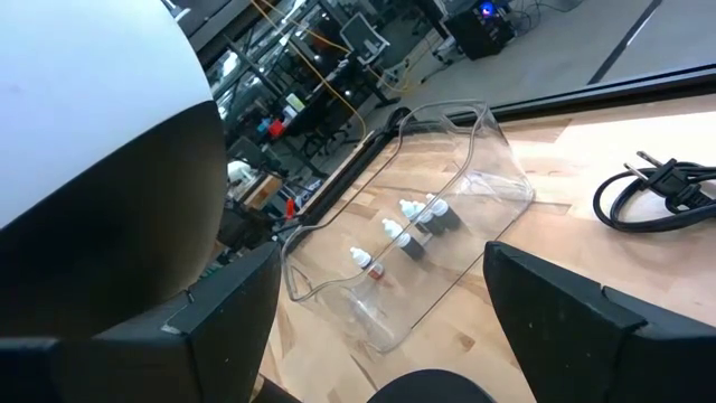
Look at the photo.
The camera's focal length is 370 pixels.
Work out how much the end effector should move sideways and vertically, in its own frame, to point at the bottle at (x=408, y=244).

Shift 4.9 cm right and 14.1 cm down.

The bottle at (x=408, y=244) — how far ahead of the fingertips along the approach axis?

Roughly 28.2 cm ahead of the tips.

